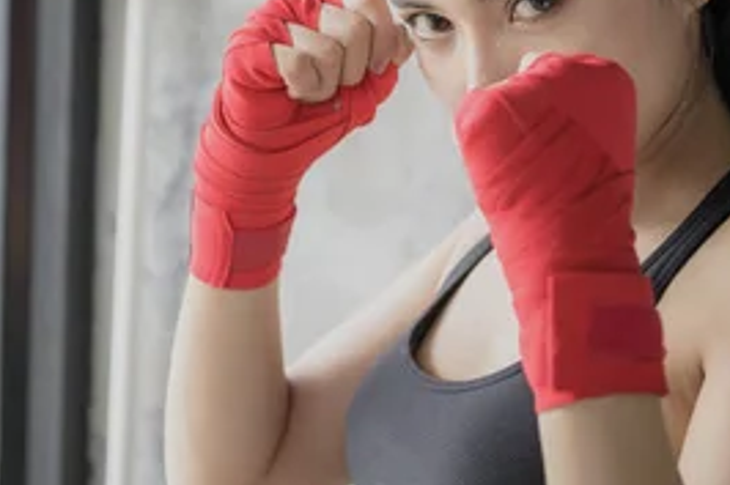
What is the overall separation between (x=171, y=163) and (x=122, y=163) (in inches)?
2.4

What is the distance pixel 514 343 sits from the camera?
1281mm

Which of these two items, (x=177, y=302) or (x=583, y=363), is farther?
(x=177, y=302)

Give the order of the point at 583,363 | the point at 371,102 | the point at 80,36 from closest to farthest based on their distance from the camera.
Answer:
the point at 583,363 < the point at 371,102 < the point at 80,36

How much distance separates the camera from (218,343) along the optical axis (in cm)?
147

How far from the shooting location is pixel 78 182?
2.04 m

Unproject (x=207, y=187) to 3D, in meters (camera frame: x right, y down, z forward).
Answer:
(-0.13, -0.05, 1.43)

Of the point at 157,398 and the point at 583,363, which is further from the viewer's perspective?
the point at 157,398

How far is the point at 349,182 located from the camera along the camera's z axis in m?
1.92

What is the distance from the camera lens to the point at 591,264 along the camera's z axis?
103 centimetres

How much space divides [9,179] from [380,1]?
809mm

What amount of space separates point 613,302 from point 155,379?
1.14 metres

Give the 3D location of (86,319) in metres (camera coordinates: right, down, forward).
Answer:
(-0.34, 0.09, 2.08)

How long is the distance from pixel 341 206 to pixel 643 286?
91cm

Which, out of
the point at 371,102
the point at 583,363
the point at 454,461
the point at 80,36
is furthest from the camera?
the point at 80,36

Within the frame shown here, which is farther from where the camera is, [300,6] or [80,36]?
[80,36]

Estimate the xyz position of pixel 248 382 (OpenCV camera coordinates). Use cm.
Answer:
(-10, 12, 148)

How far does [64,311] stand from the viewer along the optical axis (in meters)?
2.05

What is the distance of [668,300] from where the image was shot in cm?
117

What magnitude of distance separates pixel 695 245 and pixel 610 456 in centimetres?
23

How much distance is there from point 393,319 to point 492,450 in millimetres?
344

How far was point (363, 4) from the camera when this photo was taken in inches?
54.3

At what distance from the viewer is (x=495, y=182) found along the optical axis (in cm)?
104
